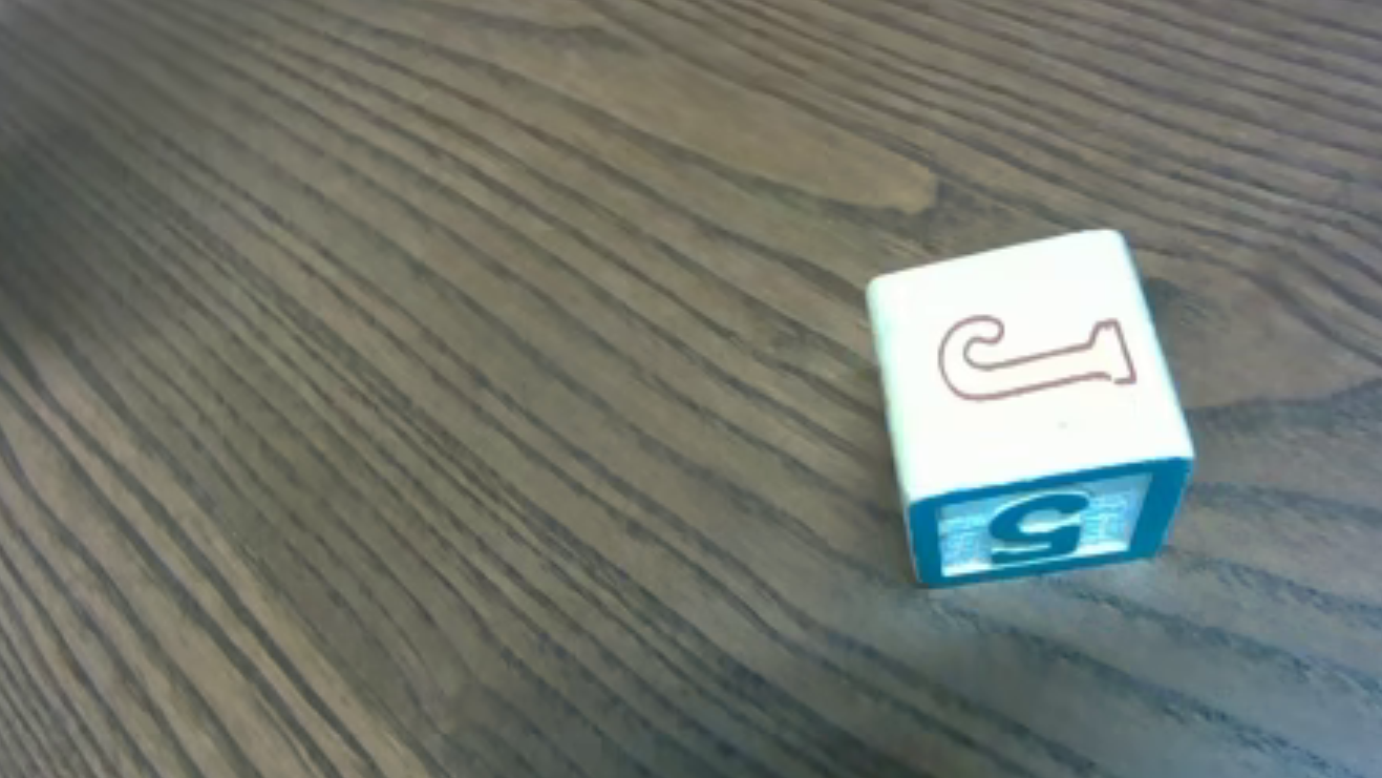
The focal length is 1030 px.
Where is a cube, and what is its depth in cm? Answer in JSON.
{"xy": [1043, 445], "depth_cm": 11.1}
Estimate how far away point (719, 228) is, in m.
0.178
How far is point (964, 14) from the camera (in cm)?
18.1
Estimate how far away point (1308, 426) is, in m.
0.133
